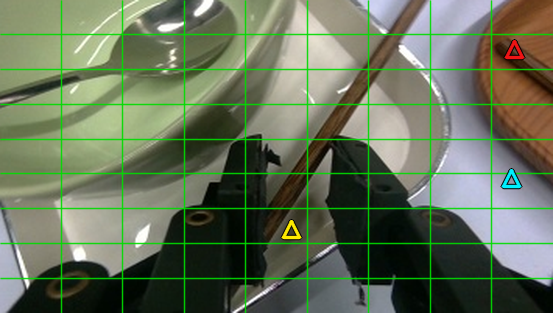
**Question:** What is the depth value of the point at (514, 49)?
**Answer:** 0.12 m.

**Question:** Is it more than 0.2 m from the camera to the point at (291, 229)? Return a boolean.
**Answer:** False

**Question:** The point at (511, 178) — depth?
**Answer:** 0.11 m.

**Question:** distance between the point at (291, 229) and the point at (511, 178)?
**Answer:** 0.08 m.

